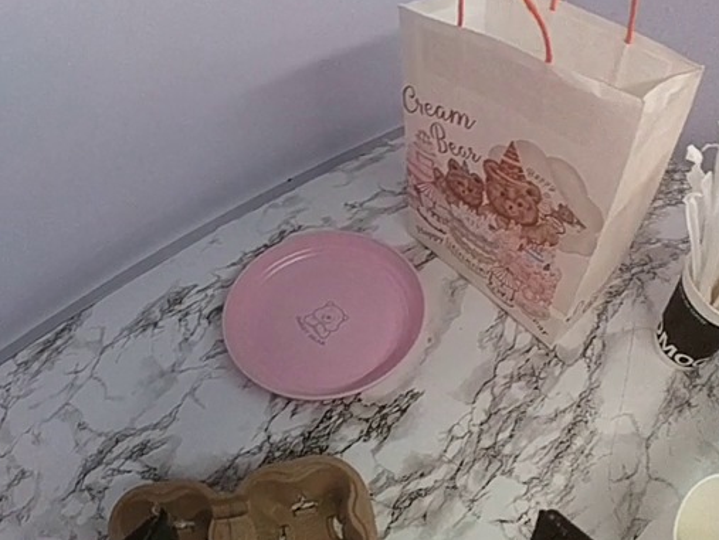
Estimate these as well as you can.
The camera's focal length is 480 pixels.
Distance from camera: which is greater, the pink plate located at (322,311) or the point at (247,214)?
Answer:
The point at (247,214) is further.
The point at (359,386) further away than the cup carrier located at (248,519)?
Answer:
Yes
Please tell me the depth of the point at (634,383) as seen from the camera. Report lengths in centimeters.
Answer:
I'd estimate 40.2 cm.
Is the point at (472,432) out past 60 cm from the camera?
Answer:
No
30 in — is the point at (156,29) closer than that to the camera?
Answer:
Yes
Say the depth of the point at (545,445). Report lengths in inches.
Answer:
About 14.8 in.
